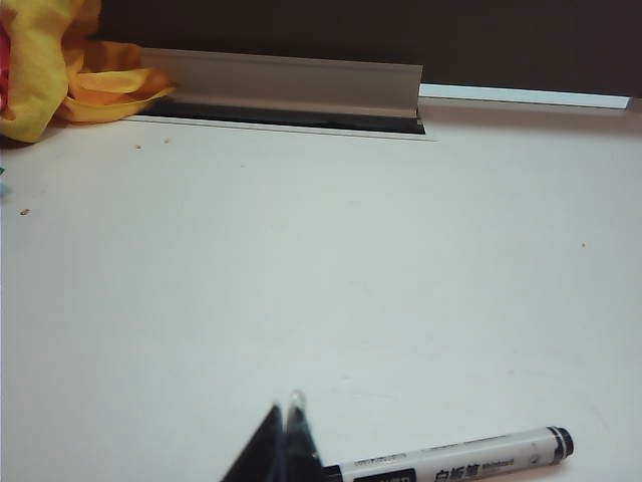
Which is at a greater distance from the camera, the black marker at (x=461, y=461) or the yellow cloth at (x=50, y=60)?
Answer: yellow cloth
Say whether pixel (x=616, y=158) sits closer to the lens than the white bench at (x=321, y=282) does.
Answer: No
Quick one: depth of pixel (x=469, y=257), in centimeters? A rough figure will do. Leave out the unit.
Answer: 35
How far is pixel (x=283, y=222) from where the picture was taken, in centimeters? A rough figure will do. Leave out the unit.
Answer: 38
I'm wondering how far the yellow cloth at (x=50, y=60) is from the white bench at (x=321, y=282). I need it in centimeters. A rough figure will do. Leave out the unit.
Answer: 40
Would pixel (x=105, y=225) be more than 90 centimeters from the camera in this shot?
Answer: No
